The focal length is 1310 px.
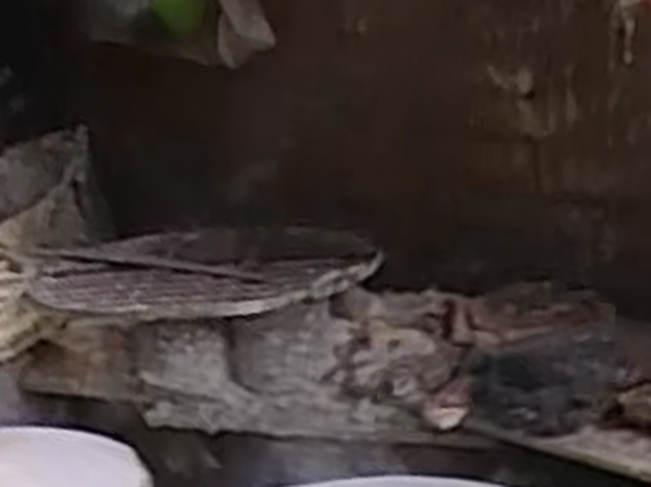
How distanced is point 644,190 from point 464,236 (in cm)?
30.6

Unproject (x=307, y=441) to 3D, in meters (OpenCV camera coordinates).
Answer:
(-0.018, 0.195, 1.279)

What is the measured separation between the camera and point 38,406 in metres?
1.419

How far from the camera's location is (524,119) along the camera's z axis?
1.739 m

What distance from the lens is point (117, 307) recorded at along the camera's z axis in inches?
52.15

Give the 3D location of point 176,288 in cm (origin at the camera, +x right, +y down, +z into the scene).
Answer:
(-16.1, 4.8, 140.5)

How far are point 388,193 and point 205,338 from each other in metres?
0.664

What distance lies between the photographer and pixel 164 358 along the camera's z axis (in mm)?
1351

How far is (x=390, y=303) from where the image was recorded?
1.476 meters

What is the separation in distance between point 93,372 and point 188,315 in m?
0.176

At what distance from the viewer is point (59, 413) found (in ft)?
4.597

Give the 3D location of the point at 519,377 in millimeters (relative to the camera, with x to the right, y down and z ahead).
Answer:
(174, 122, 1195)

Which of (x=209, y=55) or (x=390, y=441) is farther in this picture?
(x=209, y=55)

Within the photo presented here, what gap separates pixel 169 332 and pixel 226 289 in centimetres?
8.0

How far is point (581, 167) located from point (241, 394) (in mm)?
620

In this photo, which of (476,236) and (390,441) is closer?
(390,441)

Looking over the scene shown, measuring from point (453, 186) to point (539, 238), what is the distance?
147 millimetres

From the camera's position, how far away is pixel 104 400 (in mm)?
1379

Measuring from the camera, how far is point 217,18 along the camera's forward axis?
6.523 ft

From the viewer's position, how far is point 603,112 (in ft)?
5.480
